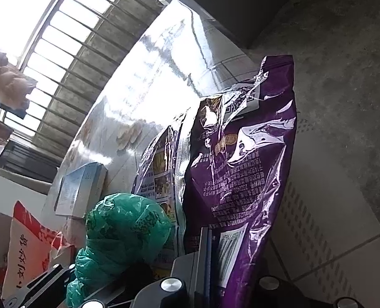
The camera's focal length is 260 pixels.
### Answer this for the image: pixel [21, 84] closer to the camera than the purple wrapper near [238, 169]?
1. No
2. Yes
1

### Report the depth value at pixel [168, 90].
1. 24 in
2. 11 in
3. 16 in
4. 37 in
2

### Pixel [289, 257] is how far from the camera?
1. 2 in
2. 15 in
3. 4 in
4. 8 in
3

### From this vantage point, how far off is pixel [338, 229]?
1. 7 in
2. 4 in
2

